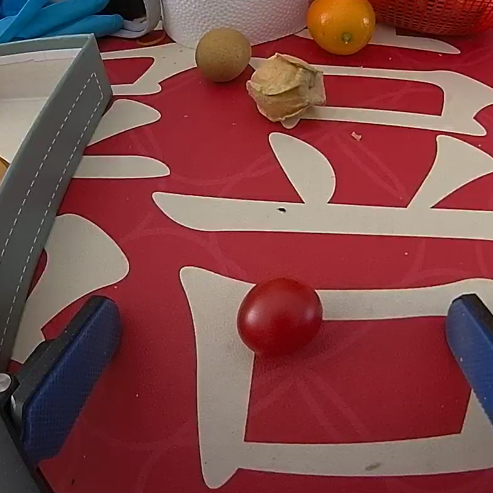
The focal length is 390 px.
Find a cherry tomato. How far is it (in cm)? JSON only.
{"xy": [279, 315], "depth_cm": 9.5}
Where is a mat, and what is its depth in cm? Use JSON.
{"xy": [354, 485], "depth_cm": 8.2}
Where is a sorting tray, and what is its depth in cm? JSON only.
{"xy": [39, 194], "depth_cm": 12.1}
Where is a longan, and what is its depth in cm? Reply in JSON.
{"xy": [223, 53], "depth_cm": 16.1}
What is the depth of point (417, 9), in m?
0.180
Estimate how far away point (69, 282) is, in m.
0.118
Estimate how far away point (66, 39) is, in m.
0.146
